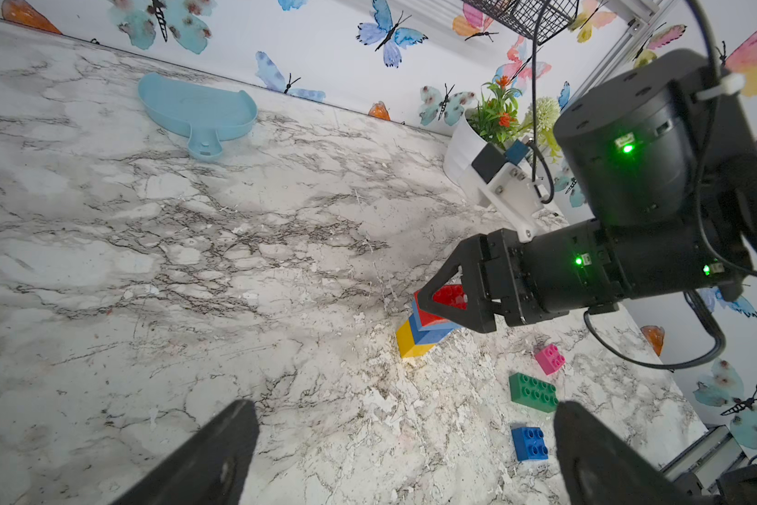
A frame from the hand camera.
Could you work out the full three-part move from my fingertips to the blue brick near x=531, y=449?
It needs 150mm right, 277mm down and 153mm forward.
How far must you still advance to be level with the green brick near x=534, y=394?
212mm.
Is the green brick near x=534, y=394 to the gripper's left or to its right?
Confirmed: right.
How big is the gap between the gripper tips and the yellow brick near x=409, y=350?
Something like 273mm.
